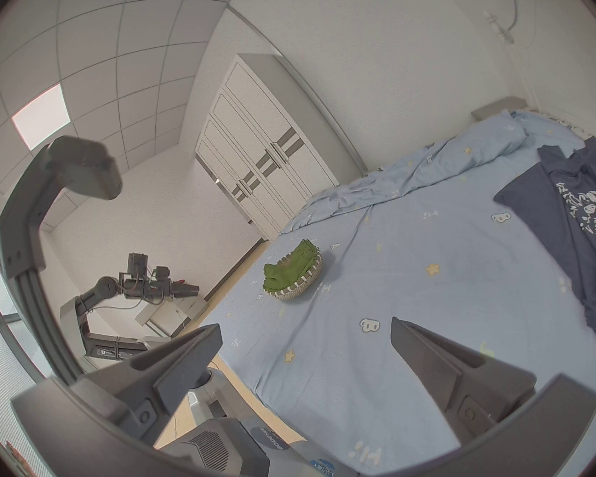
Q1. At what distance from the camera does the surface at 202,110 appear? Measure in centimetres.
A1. Approximately 244.6 cm.

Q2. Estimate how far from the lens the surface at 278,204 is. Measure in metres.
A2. Roughly 2.200 m from the viewpoint.

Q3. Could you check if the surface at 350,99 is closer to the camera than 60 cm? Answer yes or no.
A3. no

